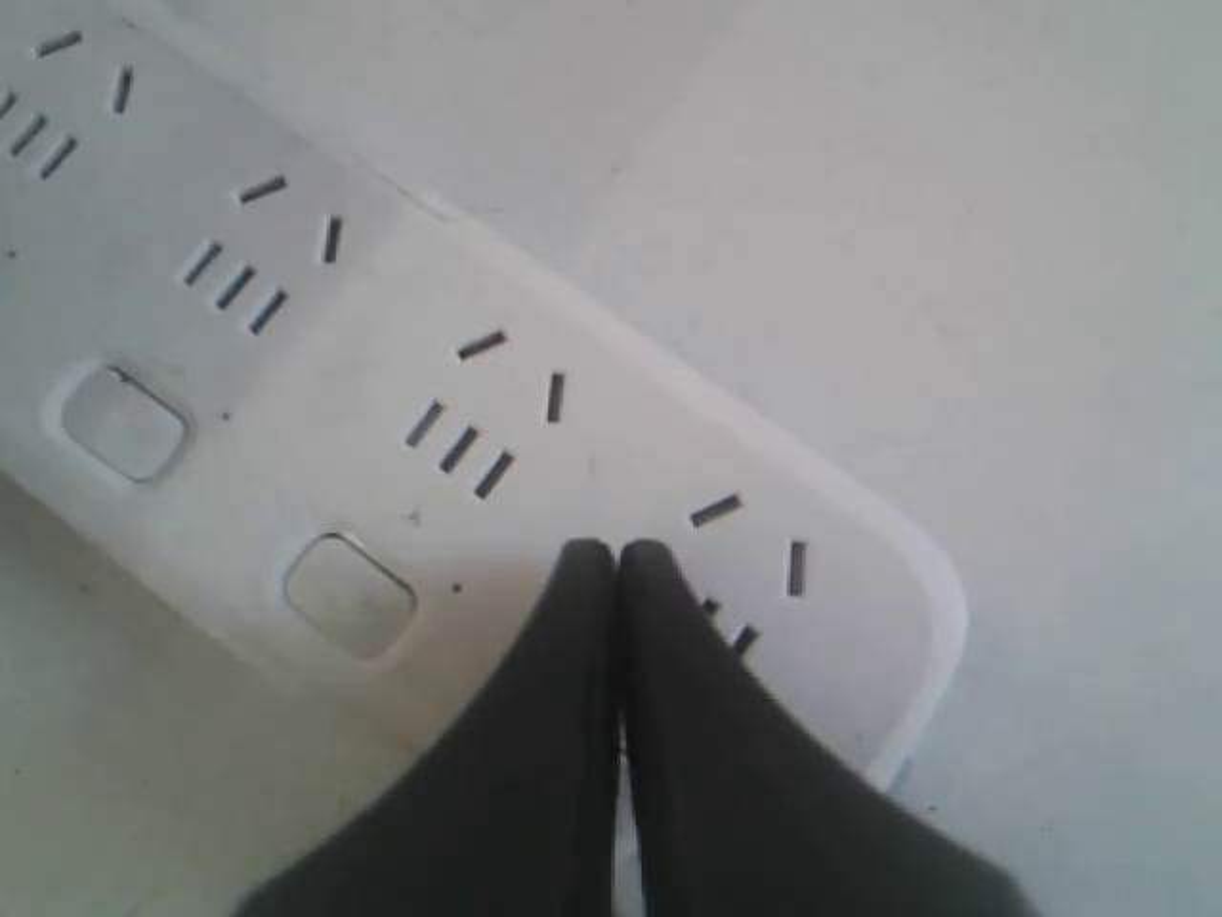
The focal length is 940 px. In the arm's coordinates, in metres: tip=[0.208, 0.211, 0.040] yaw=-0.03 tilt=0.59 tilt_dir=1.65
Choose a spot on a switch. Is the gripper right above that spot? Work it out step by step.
Switch: at (348, 595)
Going straight down, the gripper lands at: (614, 658)
Error right in the picture ~ -0.037 m
Error up in the picture ~ 0.009 m
Picture right, in the arm's axes = (cos(yaw), sin(yaw)) = (cos(-0.03), sin(-0.03)) = (1.000, -0.030)
Picture up, in the arm's axes = (-sin(yaw), cos(yaw)) = (0.030, 1.000)
Move = error right * picture right + error up * picture up = -0.037 * (1.000, -0.030) + 0.009 * (0.030, 1.000) = (-0.037, 0.010) m
Goal = tip + move = (0.208, 0.211) + (-0.037, 0.010) = (0.171, 0.221) m
Length of the move = sqrt((-0.037)**2 + 0.010**2) = 0.038 m
Lined up (within 0.02 m)? 0.038 >= 0.02, so no
